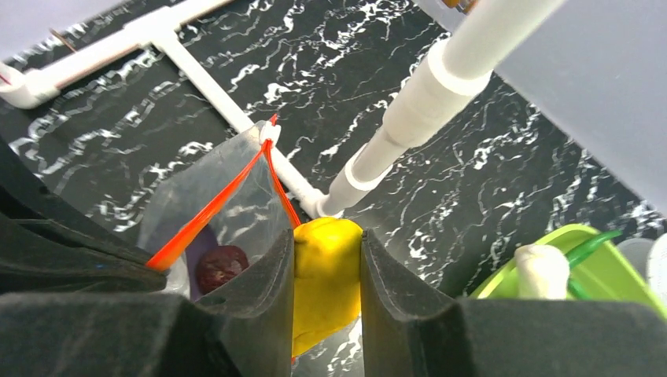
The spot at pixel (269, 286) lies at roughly 0.08m from the camera.
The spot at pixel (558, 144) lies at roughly 0.61m from the camera.
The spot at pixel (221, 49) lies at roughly 0.52m from the camera.
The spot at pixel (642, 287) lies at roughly 0.45m from the camera.
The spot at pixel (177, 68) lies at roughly 0.49m from the camera.
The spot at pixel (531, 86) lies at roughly 0.62m from the camera.
